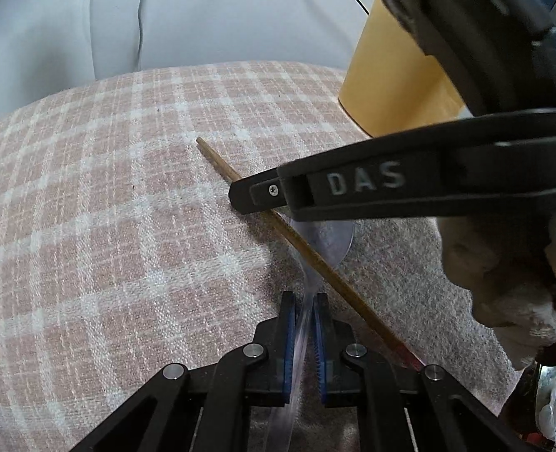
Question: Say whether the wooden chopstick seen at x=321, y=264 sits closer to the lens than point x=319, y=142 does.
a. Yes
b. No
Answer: a. Yes

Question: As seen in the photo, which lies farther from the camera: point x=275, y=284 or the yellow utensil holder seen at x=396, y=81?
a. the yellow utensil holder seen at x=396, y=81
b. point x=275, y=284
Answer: a. the yellow utensil holder seen at x=396, y=81

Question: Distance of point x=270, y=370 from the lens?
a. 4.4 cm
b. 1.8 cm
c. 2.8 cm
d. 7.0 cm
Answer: d. 7.0 cm

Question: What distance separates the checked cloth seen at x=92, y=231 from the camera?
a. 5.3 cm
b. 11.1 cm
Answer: b. 11.1 cm

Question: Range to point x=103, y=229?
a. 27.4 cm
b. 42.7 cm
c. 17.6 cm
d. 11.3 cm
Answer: d. 11.3 cm

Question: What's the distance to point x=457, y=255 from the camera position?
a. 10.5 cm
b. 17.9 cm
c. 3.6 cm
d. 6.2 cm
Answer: d. 6.2 cm

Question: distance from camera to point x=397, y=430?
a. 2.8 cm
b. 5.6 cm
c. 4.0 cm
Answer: c. 4.0 cm

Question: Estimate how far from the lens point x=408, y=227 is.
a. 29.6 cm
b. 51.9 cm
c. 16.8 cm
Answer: c. 16.8 cm

